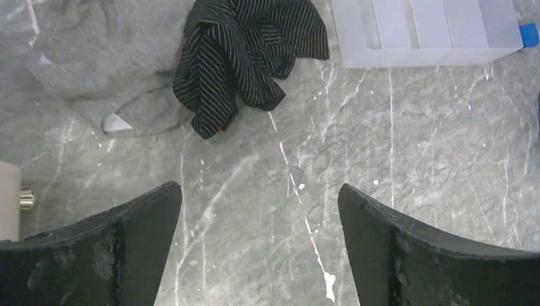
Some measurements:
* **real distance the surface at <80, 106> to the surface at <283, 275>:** 30 centimetres
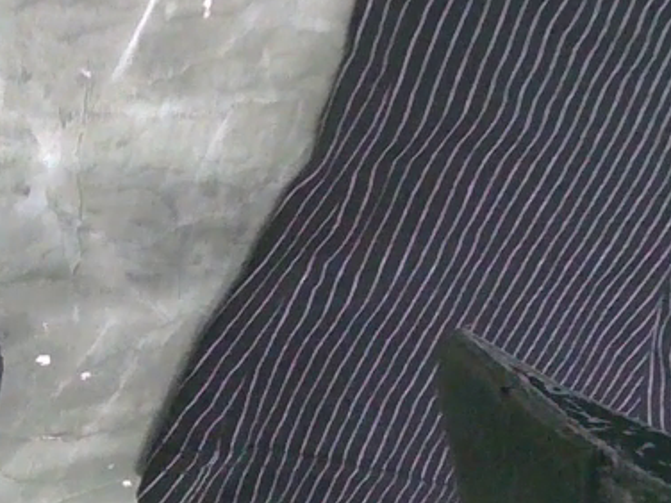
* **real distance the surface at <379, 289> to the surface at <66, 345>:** 8 centimetres
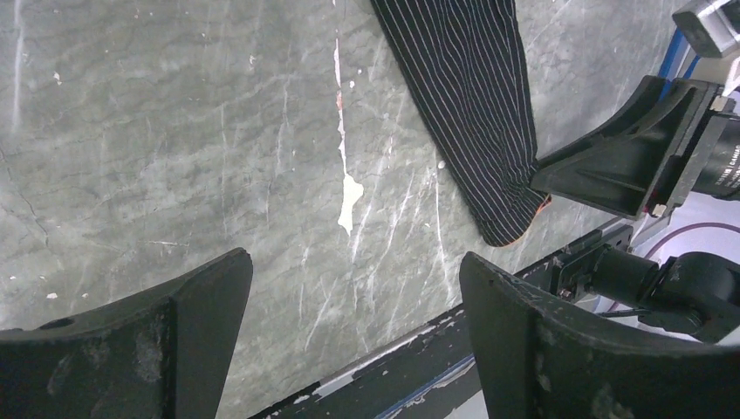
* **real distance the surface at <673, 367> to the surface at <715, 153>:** 30 centimetres
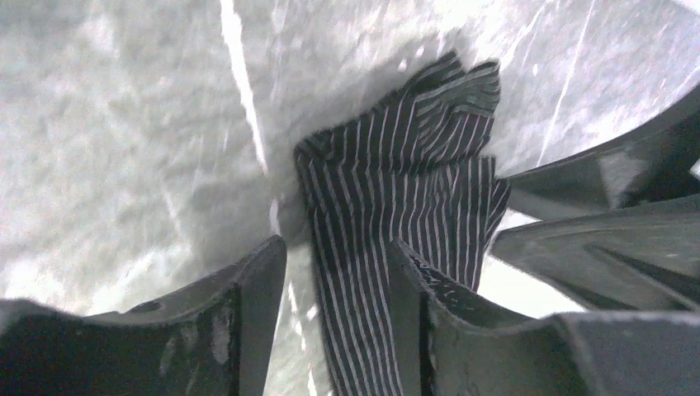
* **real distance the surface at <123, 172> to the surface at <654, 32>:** 34 centimetres
